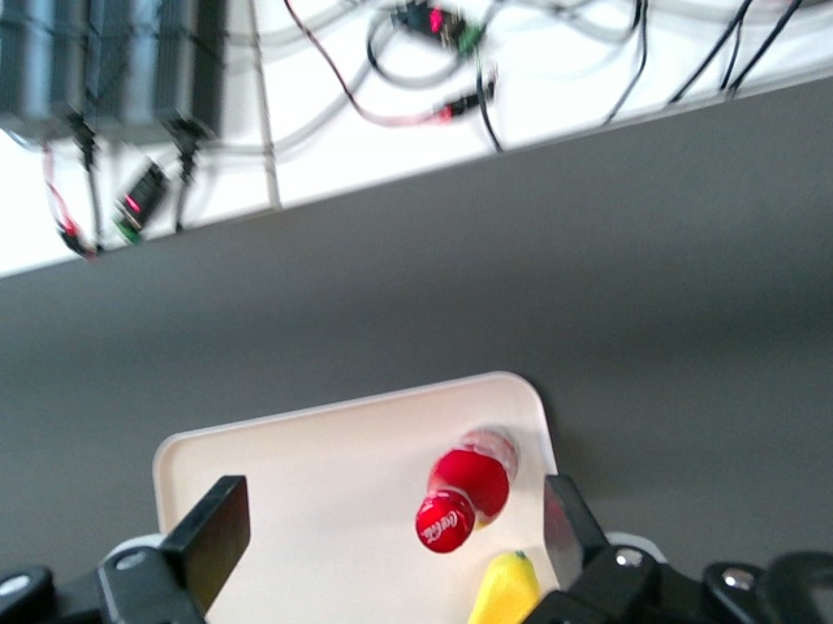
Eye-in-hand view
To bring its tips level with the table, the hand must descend 285mm.
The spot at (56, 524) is 0mm above the table.
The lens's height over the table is 438mm.
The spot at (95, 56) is 52mm above the table.
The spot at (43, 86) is 61mm above the table.
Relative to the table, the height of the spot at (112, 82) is 52mm.
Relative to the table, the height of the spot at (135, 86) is 53mm.
